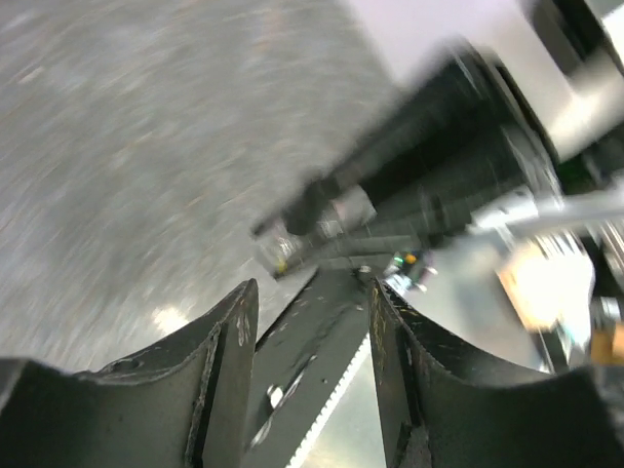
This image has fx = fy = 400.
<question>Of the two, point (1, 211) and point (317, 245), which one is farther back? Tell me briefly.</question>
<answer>It would be point (1, 211).</answer>
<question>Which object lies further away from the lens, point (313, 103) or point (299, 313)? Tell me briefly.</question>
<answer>Point (313, 103) is the more distant one.</answer>
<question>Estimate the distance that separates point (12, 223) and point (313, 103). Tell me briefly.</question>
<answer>My estimate is 40.6 cm.</answer>
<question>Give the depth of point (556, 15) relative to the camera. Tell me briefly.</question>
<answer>Its depth is about 14.1 cm.</answer>
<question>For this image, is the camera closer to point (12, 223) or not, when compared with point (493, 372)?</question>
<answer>no</answer>
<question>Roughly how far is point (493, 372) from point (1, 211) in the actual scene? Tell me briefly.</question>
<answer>About 41.5 cm apart.</answer>
